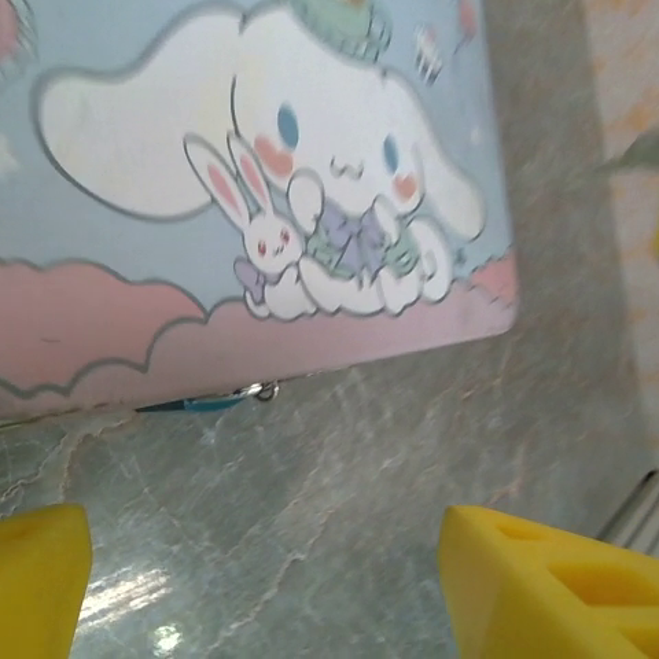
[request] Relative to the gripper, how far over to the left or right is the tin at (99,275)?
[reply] 0.02 metres left.
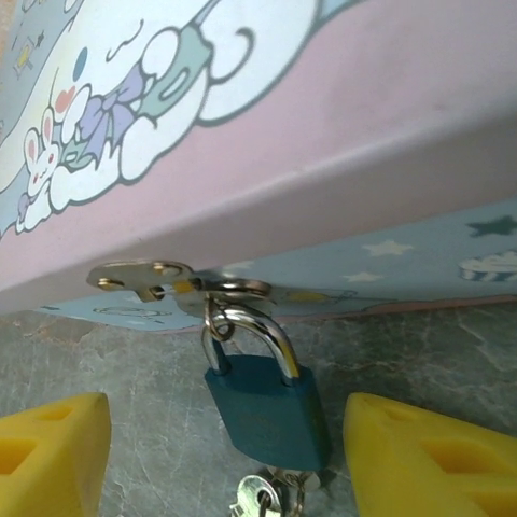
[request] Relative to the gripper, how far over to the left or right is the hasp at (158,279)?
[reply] 0.01 metres left.
